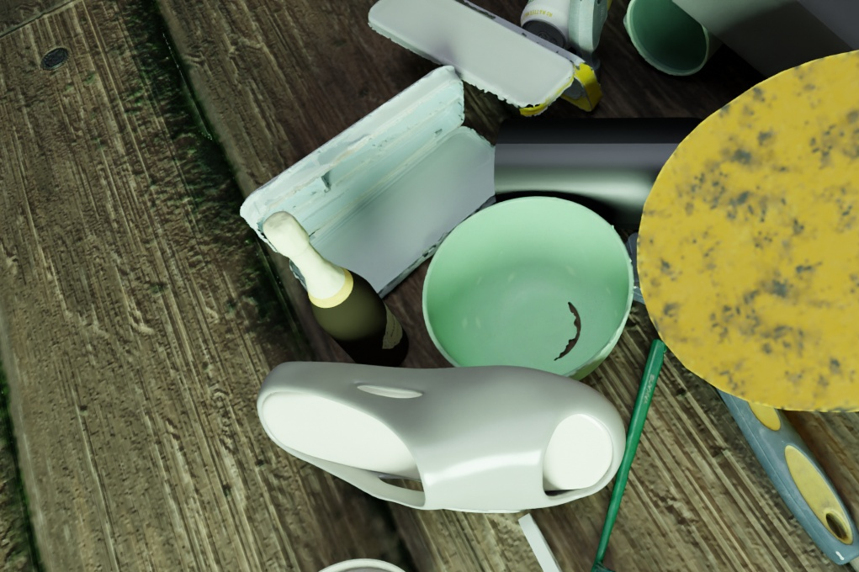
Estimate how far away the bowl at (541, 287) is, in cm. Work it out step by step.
Opposite edges: (422, 287), (634, 287)
True span parallel to the image plane: about 15.5 cm
Apparent span = 634 - 422 = 212 px
Focal length: about 770 px
Depth = focal length * true span / apparent span = 770 * 15.5 / 212 = 56.3 cm
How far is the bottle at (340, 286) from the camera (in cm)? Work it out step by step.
Opposite edges: (264, 220), (401, 364)
True span parallel to the image plane: about 13.8 cm
Apparent span = sqrt((401 - 264)^2 + (364 - 220)^2) = 199 px
Depth = focal length * true span / apparent span = 770 * 13.8 / 199 = 53.4 cm
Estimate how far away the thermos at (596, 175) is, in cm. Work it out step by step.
Opposite edges: (501, 125), (697, 125)
True span parallel to the image plane: about 15.2 cm
Apparent span = 697 - 501 = 196 px
Depth = focal length * true span / apparent span = 770 * 15.2 / 196 = 59.7 cm
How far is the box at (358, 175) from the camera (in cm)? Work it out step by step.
Opposite edges: (250, 227), (463, 82)
True span parallel to the image plane: about 21.2 cm
Apparent span = sqrt((463 - 250)^2 + (227 - 82)^2) = 258 px
Depth = focal length * true span / apparent span = 770 * 21.2 / 258 = 63.3 cm
